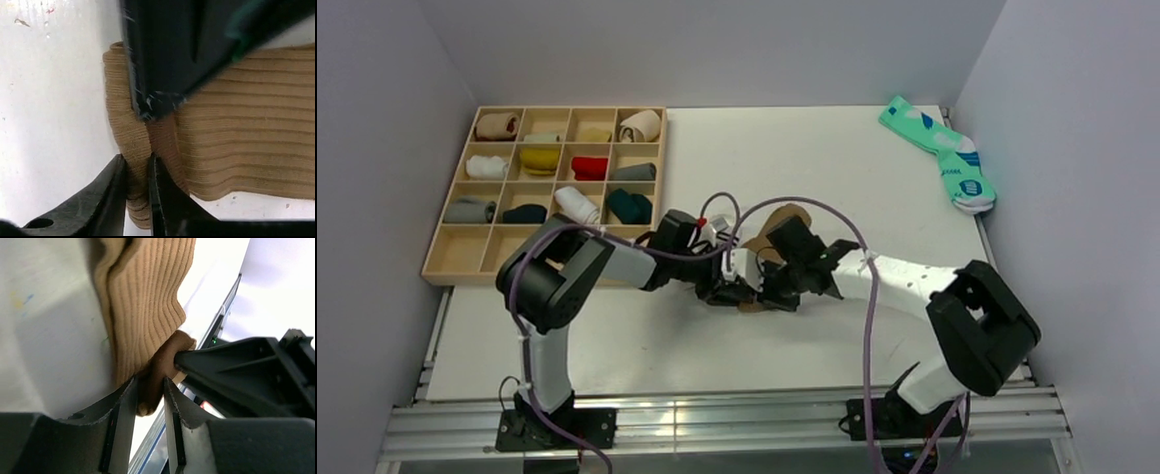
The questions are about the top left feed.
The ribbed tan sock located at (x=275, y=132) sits 7cm from the gripper's fingertips.
